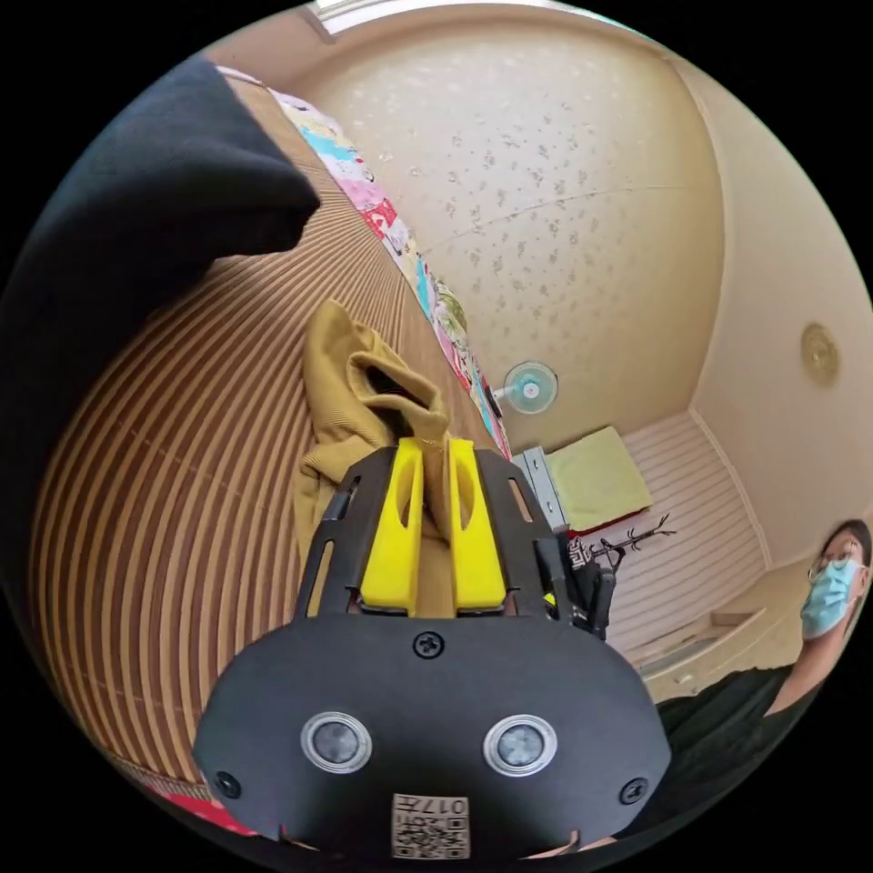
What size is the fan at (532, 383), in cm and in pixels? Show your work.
Physical size ≈ 52.7 cm
Edge pixels: (513, 408), (547, 366)
Apparent size = √((547 - 513)² + (408 - 366)²) = 54 px
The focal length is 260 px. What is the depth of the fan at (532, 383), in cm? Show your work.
Depth = focal length × physical size / apparent size = 260 × 52.7 / 54 = 253.7 cm
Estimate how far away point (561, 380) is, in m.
2.84
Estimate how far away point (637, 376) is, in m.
2.82
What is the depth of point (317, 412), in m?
0.26
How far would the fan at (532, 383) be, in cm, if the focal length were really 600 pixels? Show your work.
Depth = focal length × physical size / apparent size = 600 × 52.7 / 54 = 585.6 cm
